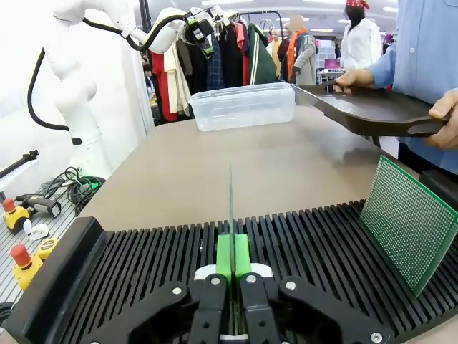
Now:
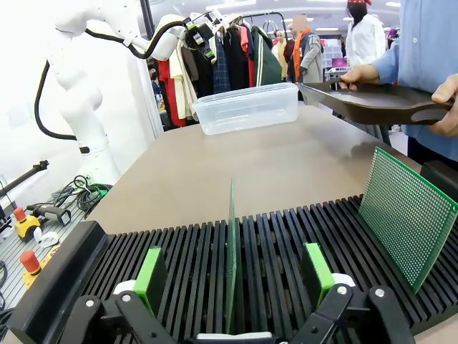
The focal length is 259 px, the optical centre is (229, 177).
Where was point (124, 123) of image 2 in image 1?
[115, 115]
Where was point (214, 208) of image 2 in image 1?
[212, 207]
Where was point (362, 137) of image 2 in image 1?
[355, 141]
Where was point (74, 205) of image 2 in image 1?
[64, 197]
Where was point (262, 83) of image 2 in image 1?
[256, 81]
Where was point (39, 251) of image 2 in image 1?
[29, 243]
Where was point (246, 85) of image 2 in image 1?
[240, 82]
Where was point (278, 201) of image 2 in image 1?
[277, 203]
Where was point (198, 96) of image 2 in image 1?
[191, 91]
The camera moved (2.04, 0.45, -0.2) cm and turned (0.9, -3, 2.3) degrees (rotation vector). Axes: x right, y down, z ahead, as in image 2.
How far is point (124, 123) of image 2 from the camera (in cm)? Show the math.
In image 1: (115, 115)
Lens distortion: too large to triangulate
Depth by eye ≈ 188.8 cm
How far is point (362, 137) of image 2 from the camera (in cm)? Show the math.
In image 1: (355, 141)
Lens distortion: too large to triangulate
Depth by eye ≈ 53.0 cm
